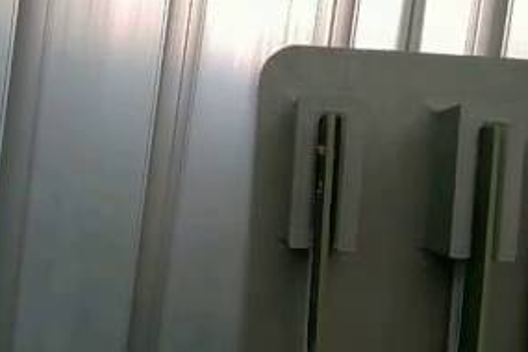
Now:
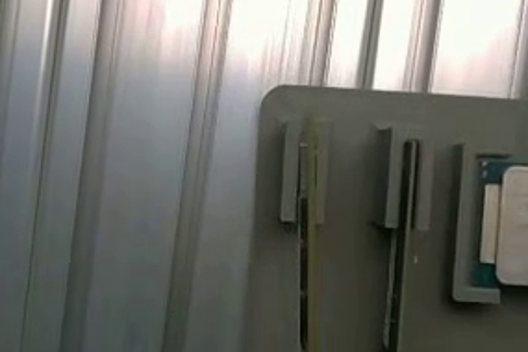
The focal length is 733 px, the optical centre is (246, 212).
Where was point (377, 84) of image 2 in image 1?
[428, 46]
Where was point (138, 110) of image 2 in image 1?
[81, 86]
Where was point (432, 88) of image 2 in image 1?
[509, 52]
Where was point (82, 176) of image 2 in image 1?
[1, 183]
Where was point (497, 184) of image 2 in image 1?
out of view
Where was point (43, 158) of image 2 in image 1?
out of view
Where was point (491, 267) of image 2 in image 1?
out of view
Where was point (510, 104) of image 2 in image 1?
out of view
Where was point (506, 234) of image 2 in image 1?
out of view
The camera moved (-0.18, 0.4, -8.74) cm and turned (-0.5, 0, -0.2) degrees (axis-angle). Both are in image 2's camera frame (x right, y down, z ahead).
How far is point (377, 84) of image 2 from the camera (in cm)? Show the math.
Same point in image 1: (428, 46)
Lens distortion: small
Without the rotation = (428, 46) rotated by (0.5, 0, 0.2) degrees = (429, 40)
Shift in x = 429 - 377 = 52 px
Pixels from centre = 429 - 246 = 183 px
Depth = (focal length * move right - pixels from centre * move ahead) / shift = (733 * (-0.18) - 183 * (-8.74)) / 52 = (-131.94 - (-1599.42)) / 52 = 1467.48 / 52 = 28.2 cm
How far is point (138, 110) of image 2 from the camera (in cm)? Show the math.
Same point in image 1: (81, 86)
Lens distortion: small
Without the rotation = (81, 86) rotated by (0.5, 0, 0.2) degrees = (81, 79)
Shift in x = 81 - 138 = -57 px
Pixels from centre = 81 - 246 = -165 px
Depth = (focal length * move right - pixels from centre * move ahead) / shift = (733 * (-0.18) - (-165) * (-8.74)) / (-57) = (-131.94 - 1442.1) / (-57) = -1574.04 / (-57) = 27.6 cm
